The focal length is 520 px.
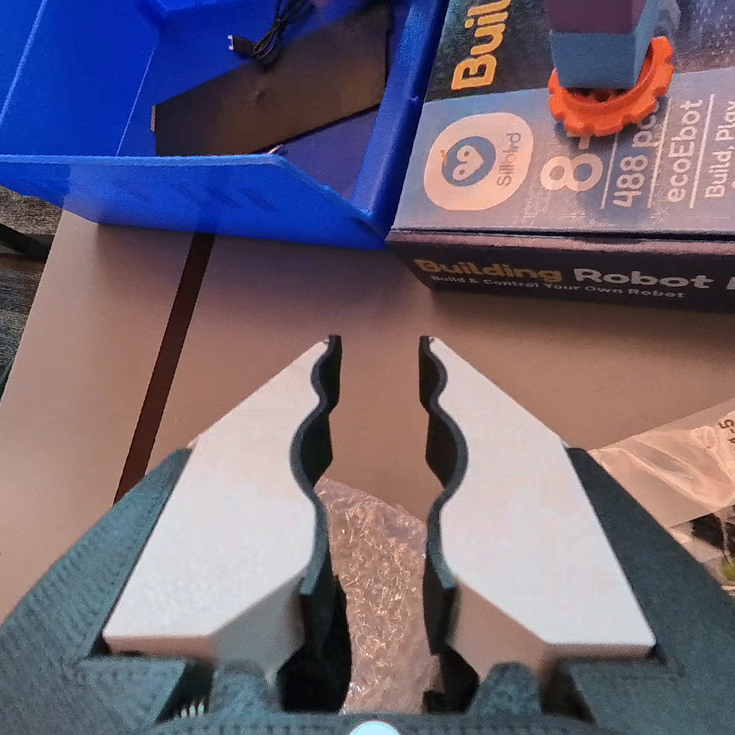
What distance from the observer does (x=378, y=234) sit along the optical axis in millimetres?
247

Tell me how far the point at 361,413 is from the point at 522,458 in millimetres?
185

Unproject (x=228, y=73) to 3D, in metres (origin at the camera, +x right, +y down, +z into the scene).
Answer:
(-0.096, -0.205, 0.381)

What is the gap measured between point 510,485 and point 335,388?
58 mm

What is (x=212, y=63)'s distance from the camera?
398 mm

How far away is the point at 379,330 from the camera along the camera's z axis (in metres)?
0.28

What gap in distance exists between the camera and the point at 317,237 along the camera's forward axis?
0.29 metres

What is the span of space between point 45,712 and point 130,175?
0.844 feet

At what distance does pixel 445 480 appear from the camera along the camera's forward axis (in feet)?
0.34

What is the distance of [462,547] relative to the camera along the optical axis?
0.240ft

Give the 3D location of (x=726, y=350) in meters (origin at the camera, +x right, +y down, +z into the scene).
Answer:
(0.146, -0.006, 0.205)

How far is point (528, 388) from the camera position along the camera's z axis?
9.33 inches

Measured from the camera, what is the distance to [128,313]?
375 millimetres

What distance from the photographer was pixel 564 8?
15.8cm

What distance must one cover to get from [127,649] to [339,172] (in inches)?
11.67

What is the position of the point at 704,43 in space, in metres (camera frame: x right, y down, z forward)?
(0.117, -0.111, 0.183)
